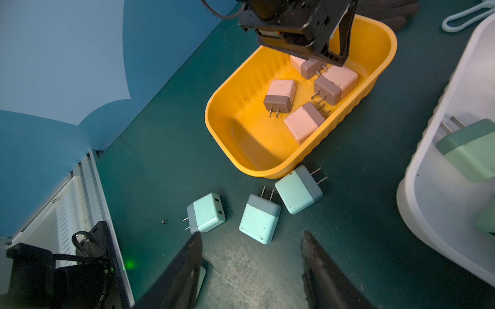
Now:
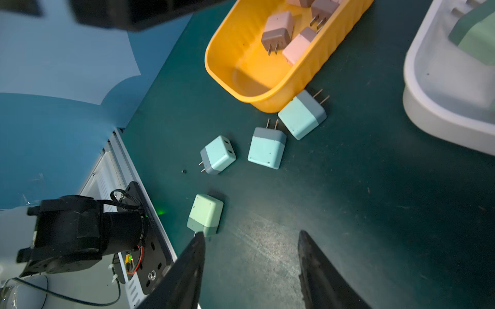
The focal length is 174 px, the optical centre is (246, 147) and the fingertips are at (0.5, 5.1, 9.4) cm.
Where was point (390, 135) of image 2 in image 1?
[383, 229]
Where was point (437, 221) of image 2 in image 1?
out of view
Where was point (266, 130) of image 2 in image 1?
[261, 200]
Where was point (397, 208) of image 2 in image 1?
out of view
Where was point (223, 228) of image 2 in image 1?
[202, 302]
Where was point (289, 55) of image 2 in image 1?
[291, 127]
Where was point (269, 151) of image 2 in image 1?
[263, 226]
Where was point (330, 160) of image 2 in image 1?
[324, 243]
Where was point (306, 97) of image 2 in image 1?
[305, 174]
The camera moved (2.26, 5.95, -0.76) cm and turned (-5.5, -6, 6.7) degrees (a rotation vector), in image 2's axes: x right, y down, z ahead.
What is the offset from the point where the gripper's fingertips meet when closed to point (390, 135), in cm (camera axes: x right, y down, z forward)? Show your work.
Match in image 1: (383, 229)
Lens distortion: small, but non-square pixels can throw off triangulation
Estimated depth ≈ 18.6 cm
Right of the camera = (x - centre x) * depth / focal length = (390 - 246) * 18.6 / 174 = 15.4 cm
Down from the camera = (y - centre y) * depth / focal length = (135 - 147) * 18.6 / 174 = -1.3 cm
Offset = (right, down, depth) - fingertips = (15.4, -1.3, 18.6) - (0.5, 5.1, 9.4) = (14.9, -6.4, 9.2) cm
Between the fingers? no
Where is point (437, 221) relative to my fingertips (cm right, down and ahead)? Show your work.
Match in image 1: out of view, so can't triangulate
Estimated depth ≈ 15.3 cm
Right of the camera ≈ 16.8 cm
Down from the camera ≈ 6.1 cm
Offset = (right, down, depth) - fingertips = (16.8, 6.1, 15.3) - (0.5, 5.1, 9.4) = (16.3, 1.0, 5.9) cm
Between the fingers? no
